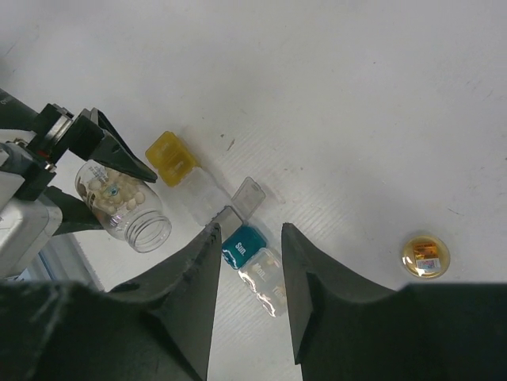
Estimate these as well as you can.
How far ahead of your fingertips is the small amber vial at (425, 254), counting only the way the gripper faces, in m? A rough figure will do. 0.05
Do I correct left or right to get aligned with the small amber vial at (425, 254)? right
